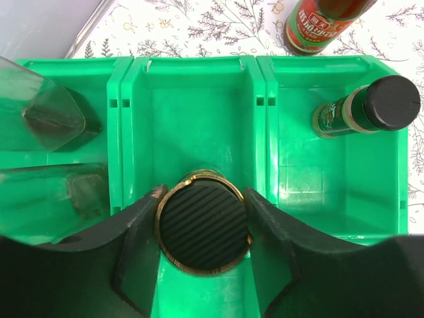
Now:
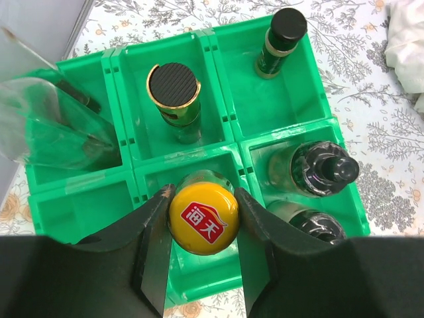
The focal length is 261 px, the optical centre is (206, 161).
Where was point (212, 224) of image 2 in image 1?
moved
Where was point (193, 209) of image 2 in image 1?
moved
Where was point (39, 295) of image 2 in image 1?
on the gripper
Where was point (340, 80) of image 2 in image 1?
[417, 180]
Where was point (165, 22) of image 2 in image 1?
[217, 37]
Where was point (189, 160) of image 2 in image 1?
hidden
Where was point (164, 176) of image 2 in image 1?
hidden
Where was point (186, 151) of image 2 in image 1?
hidden
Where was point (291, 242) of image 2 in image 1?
on the gripper
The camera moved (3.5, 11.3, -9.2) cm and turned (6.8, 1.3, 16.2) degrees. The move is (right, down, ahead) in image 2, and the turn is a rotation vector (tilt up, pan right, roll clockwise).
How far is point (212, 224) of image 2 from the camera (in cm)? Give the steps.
Same point in image 1: it moved, so can't triangulate
Depth ~ 11.2 cm
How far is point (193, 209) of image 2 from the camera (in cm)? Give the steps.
Same point in image 1: it moved, so can't triangulate
Depth ~ 11.3 cm
